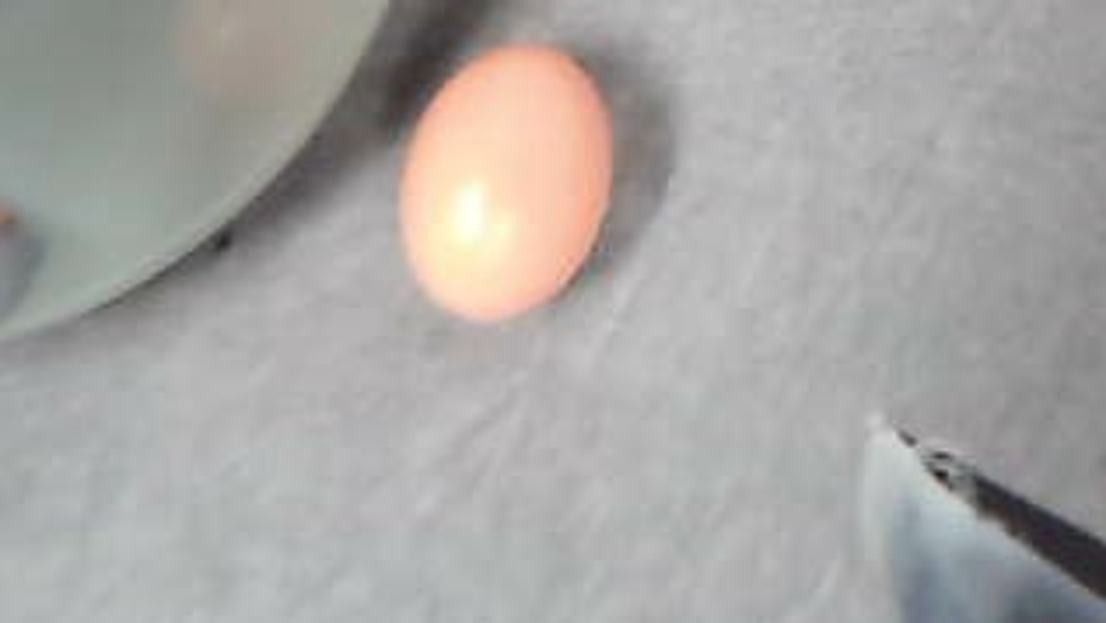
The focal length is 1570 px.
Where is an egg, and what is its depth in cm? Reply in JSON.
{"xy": [505, 180], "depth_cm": 31.5}
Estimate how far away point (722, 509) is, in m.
0.317
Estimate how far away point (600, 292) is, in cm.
33.9
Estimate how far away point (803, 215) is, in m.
0.332
